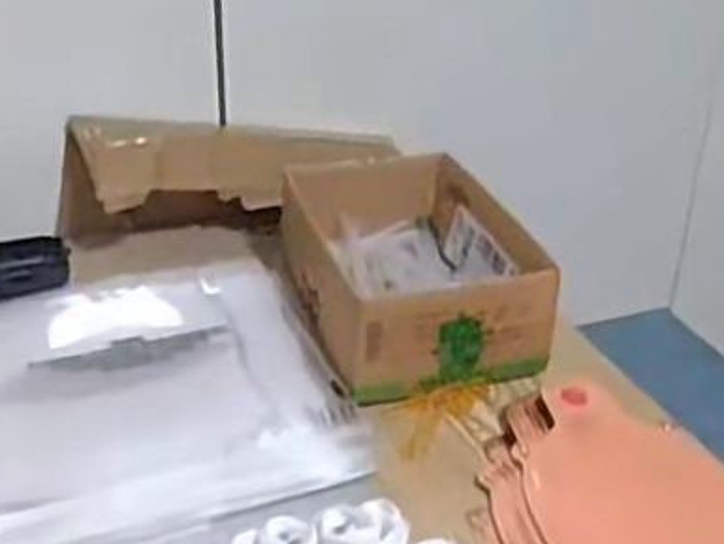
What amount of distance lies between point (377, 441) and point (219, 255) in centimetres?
21.4

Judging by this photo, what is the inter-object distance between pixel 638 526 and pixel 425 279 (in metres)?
0.254

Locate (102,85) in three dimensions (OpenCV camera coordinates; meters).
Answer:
(-0.190, -0.136, 0.788)

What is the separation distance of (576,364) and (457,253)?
0.129 meters

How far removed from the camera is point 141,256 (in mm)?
736

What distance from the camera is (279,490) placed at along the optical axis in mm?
553

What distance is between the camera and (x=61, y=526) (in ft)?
1.704

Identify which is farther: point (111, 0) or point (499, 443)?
point (111, 0)

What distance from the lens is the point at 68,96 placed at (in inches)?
30.99

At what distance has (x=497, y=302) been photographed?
0.604 metres

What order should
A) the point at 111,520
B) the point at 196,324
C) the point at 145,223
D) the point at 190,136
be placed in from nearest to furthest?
1. the point at 111,520
2. the point at 196,324
3. the point at 190,136
4. the point at 145,223

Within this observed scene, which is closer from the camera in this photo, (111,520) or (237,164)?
(111,520)

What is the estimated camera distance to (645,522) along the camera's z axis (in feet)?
1.679

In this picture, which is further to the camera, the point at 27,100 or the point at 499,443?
the point at 27,100

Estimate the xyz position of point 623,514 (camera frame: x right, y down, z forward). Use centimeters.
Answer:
(13.0, 12.0, 52.0)

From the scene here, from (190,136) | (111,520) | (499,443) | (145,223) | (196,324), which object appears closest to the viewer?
(111,520)

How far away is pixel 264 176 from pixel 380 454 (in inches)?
10.09

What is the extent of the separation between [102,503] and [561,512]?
0.754ft

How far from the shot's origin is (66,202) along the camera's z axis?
781 mm

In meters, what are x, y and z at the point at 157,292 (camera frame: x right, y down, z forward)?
(-0.131, 0.013, 0.685)

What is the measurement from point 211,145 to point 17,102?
152 mm

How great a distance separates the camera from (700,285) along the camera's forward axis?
169.4cm

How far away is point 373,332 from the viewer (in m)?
0.588
